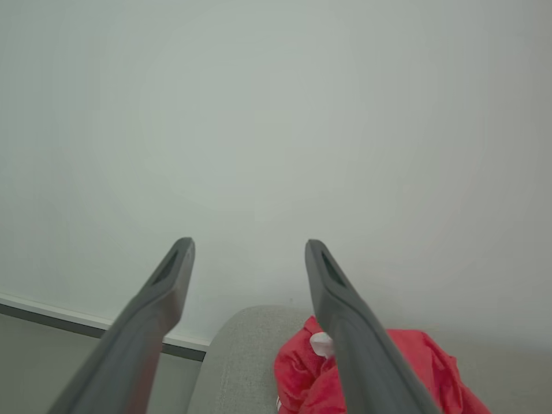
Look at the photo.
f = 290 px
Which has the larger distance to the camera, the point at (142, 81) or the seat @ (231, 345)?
point at (142, 81)
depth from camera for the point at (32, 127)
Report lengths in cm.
51.6
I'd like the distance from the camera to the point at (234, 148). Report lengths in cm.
52.3
